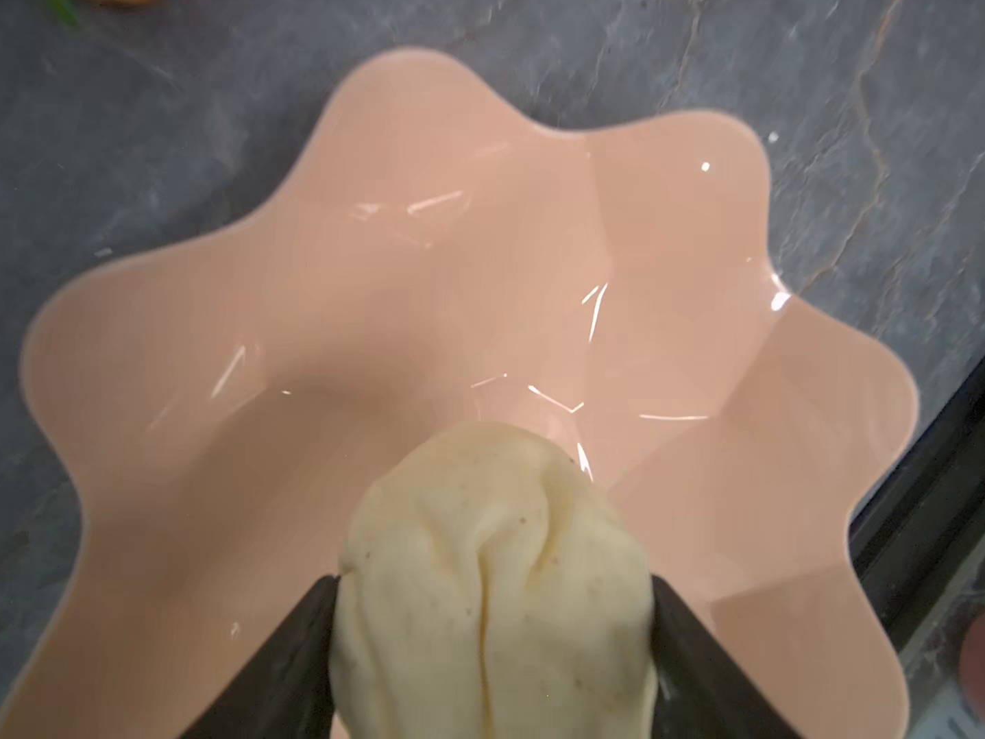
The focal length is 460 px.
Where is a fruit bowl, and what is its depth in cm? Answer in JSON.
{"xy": [476, 263], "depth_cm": 16.2}
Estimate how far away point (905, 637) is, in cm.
22.1
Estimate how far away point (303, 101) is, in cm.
17.5
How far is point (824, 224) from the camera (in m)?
0.222
